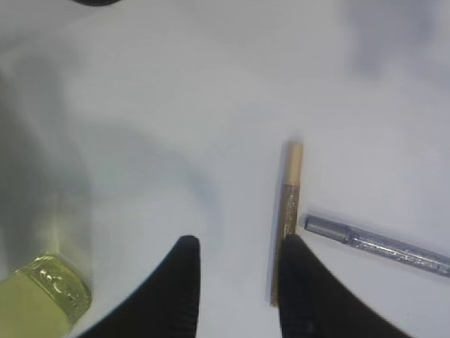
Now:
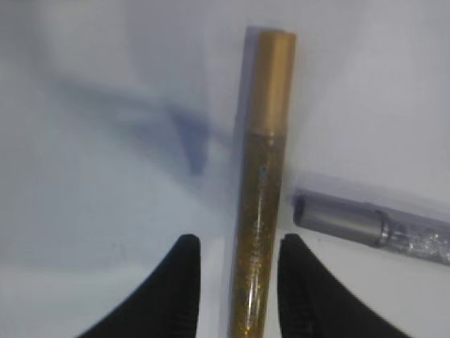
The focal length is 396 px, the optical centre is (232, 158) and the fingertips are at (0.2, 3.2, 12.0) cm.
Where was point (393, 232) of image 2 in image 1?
[352, 236]
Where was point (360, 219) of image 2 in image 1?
[335, 229]
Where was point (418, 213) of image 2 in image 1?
[368, 230]
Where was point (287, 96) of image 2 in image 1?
[300, 168]
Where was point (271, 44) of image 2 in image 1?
[292, 147]
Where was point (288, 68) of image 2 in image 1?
[299, 157]
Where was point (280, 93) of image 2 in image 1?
[296, 167]
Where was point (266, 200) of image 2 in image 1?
[290, 215]
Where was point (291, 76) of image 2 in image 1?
[301, 160]
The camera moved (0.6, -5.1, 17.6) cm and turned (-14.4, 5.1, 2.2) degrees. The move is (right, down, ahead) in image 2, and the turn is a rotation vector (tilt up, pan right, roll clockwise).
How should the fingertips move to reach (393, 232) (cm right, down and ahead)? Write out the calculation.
Same point in image 1: (352, 236)
Lens distortion: small
Corrected for the turn = (352, 236) rotated by (14.4, -5.1, -2.2) degrees = (314, 131)
Parallax in y = 131 - 232 = -101 px
Pixels from centre = 131 - 158 = -27 px
Depth = (focal length × move down - pixels from centre × move ahead) / parallax = (396 × (-5.1) - (-27) × 17.6) / (-101) = (-2019.6 - (-475.2)) / (-101) = -1544.4 / (-101) = 15.3 cm
Right of the camera = (x - centre x) × depth / focal length = (393 - 232) × 15.3 / 396 = 6.2 cm
Down from the camera = (y - centre y) × depth / focal length = (232 - 158) × 15.3 / 396 = 2.9 cm
From the fingertips = (right, down, depth) - fingertips = (6.2, 2.9, 15.3) - (0.2, 3.2, 12.0) = (6.0, -0.3, 3.3) cm
Is that point where the fingertips would close? no
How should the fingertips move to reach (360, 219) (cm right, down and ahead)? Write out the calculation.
Same point in image 1: (335, 229)
Lens distortion: small
Corrected for the turn = (335, 229) rotated by (14.4, -5.1, -2.2) degrees = (298, 125)
Parallax in y = 125 - 219 = -94 px
Pixels from centre = 125 - 158 = -33 px
Depth = (focal length × move down - pixels from centre × move ahead) / parallax = (396 × (-5.1) - (-33) × 17.6) / (-94) = (-2019.6 - (-580.8)) / (-94) = -1438.8 / (-94) = 15.3 cm
Right of the camera = (x - centre x) × depth / focal length = (360 - 232) × 15.3 / 396 = 4.9 cm
Down from the camera = (y - centre y) × depth / focal length = (219 - 158) × 15.3 / 396 = 2.4 cm
From the fingertips = (right, down, depth) - fingertips = (4.9, 2.4, 15.3) - (0.2, 3.2, 12.0) = (4.7, -0.8, 3.3) cm
Is that point where the fingertips would close? no
